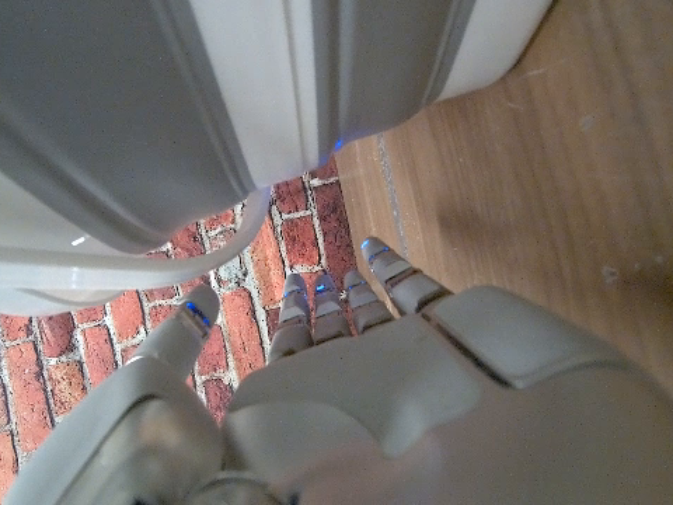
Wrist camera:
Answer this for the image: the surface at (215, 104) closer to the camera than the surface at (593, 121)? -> yes
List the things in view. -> A grey robotic hand, a large white and grey ridged object, a red brick-patterned surface and a brown wood-grain surface are in view.
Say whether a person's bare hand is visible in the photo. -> No, there is no bare human hand in view.
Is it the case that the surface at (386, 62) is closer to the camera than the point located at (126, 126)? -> no
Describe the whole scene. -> A grey robotic hand with blue-lit fingertips reaches forward beneath a large white and grey ridged object with a curved white strip along its edge. Below are a surface with a red brick pattern and, to the right, a brown wood-grain surface.
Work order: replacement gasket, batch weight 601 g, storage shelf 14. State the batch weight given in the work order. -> 601 g
